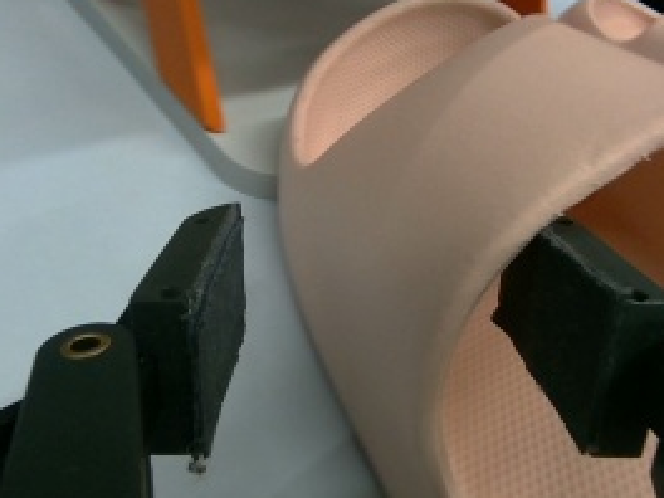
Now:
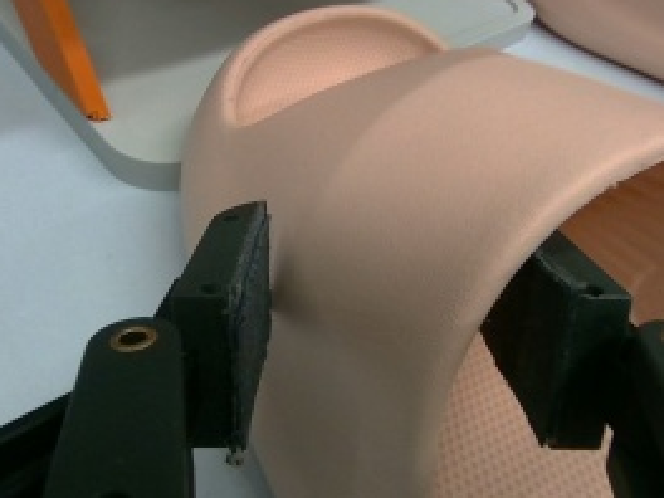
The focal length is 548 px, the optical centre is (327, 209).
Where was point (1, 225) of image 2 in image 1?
[134, 215]
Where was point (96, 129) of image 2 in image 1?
[214, 140]
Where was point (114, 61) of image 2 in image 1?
[219, 83]
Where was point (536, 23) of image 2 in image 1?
hidden
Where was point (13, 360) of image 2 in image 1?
hidden
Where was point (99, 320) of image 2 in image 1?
hidden
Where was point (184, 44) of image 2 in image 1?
[276, 73]
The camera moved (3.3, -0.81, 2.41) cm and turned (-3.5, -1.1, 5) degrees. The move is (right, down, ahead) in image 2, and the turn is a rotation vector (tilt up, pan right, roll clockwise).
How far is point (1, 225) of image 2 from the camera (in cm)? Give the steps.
In image 1: (134, 215)
Lens distortion: small
Without the rotation = (134, 215) rotated by (3.5, 1.1, -5) degrees = (145, 198)
Disparity in x = 145 − 1 = 144 px
Pixels from centre = 145 − 327 = -182 px
Depth = (focal length × move right − pixels from centre × move ahead) ÷ disparity = (548 × 3.3 − (-182) × 2.41) ÷ 144 = (1808.4 − (-438.62)) ÷ 144 = 2247.02 ÷ 144 = 15.6 cm
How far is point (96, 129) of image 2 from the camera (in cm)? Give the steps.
In image 1: (214, 140)
Lens distortion: small
Without the rotation = (214, 140) rotated by (3.5, 1.1, -5) degrees = (217, 116)
Disparity in x = 217 − 96 = 121 px
Pixels from centre = 217 − 327 = -110 px
Depth = (focal length × move right − pixels from centre × move ahead) ÷ disparity = (548 × 3.3 − (-110) × 2.41) ÷ 121 = (1808.4 − (-265.1)) ÷ 121 = 2073.5 ÷ 121 = 17.1 cm
